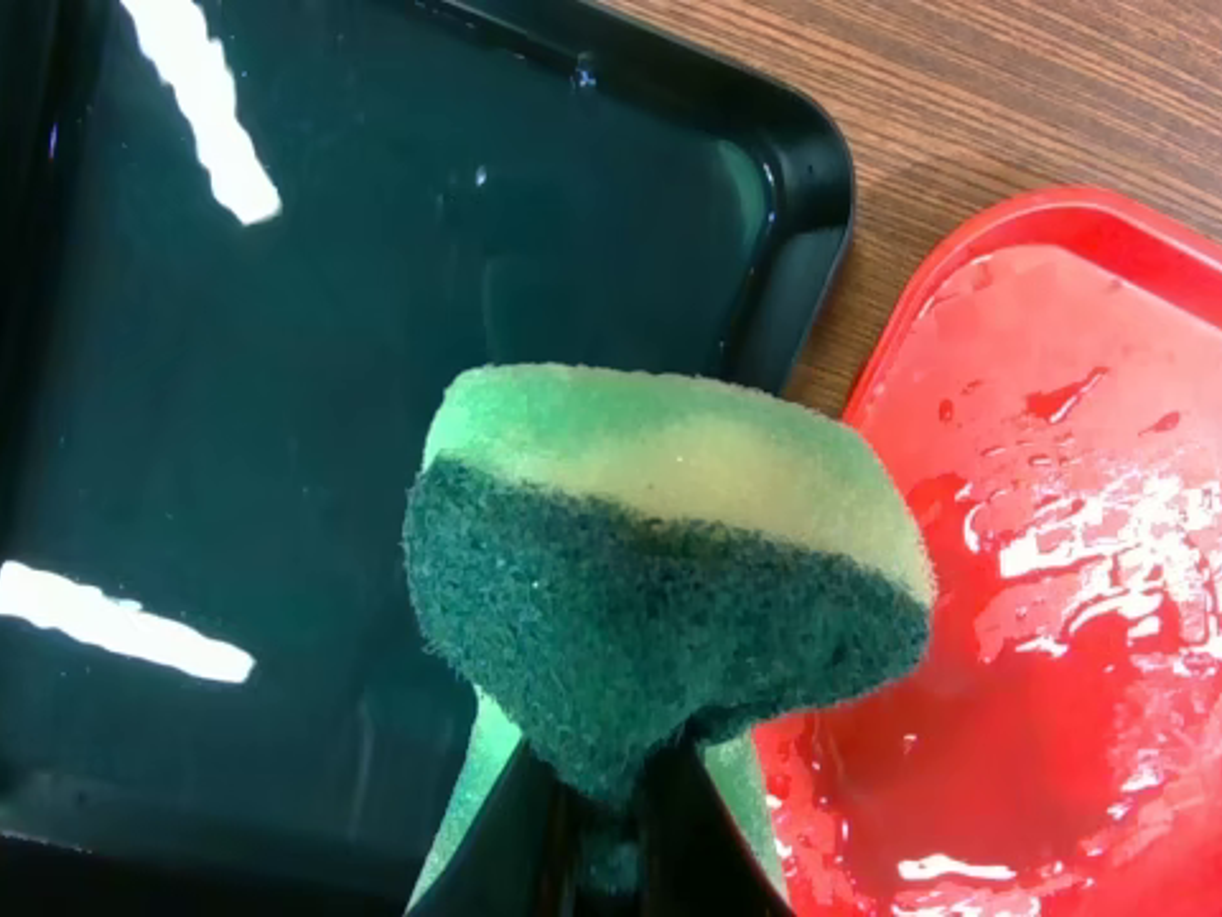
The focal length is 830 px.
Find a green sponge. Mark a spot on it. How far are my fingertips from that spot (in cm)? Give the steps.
Where the fingertips would meet: pixel (601, 753), depth ≈ 9.5 cm
Green sponge: pixel (668, 564), depth ≈ 7.4 cm
Forward = object depth − fingertip depth = 7.4 − 9.5 = -2.1 cm
Right of the fingertips ≈ 0.6 cm
Down from the fingertips ≈ -2.4 cm
Straight-line distance = √(forward² + right² + down²) = √((-2.1)² + 0.6² + (-2.4)²) = 3.2 cm
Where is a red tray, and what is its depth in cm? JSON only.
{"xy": [1136, 419], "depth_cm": 24.9}
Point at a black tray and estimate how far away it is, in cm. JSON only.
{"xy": [159, 370], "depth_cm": 21.1}
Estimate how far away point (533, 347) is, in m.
0.221
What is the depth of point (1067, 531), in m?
0.257
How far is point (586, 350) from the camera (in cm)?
22.3
